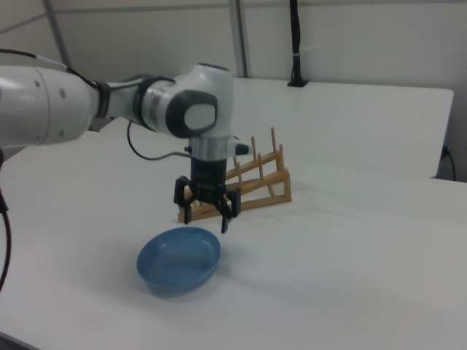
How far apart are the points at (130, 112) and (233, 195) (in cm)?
26.0
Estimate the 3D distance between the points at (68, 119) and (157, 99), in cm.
20.0
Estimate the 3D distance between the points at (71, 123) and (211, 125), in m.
0.274
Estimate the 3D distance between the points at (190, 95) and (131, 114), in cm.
13.4
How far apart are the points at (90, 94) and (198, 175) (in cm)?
30.3
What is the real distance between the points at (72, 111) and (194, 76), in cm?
26.2
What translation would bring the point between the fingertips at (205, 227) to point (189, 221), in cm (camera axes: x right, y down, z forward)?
-3.7, -1.1, 1.6
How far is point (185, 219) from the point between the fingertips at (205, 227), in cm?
4.7
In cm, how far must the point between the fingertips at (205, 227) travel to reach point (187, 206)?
5.9
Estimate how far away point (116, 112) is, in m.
0.810
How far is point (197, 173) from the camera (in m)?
0.894
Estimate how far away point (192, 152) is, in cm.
87.9
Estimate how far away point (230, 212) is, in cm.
92.9
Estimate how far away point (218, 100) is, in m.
0.828
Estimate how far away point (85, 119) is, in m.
0.637
